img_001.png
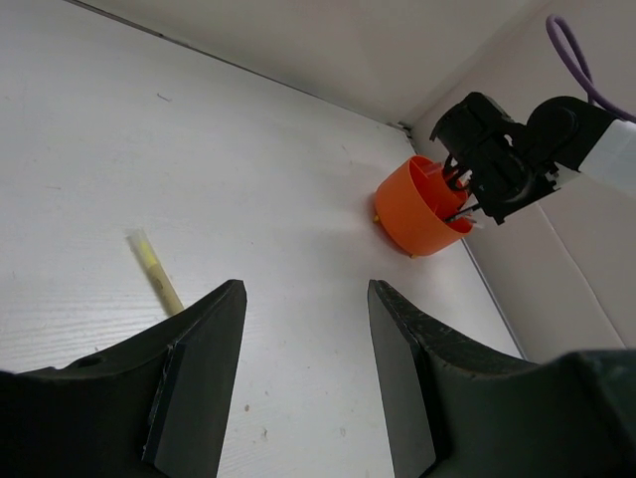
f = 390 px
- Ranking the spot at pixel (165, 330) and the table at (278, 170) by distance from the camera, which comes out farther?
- The table at (278, 170).
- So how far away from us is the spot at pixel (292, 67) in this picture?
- 68.5 cm.
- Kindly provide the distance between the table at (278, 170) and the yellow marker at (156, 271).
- 24.8 cm.
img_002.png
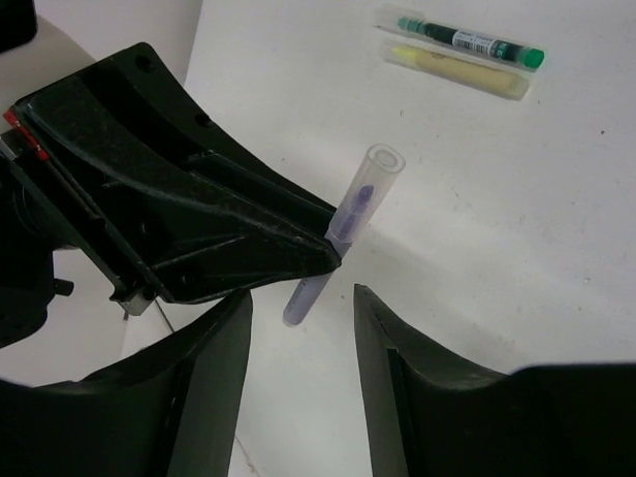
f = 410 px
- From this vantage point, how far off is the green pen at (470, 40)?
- 24.6 cm.
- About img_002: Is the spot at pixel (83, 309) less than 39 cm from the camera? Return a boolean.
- False
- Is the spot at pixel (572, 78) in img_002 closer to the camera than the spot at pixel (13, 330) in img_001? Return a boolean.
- True
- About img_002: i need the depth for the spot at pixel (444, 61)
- 26.7 cm.
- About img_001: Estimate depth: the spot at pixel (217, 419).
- 11.0 cm.
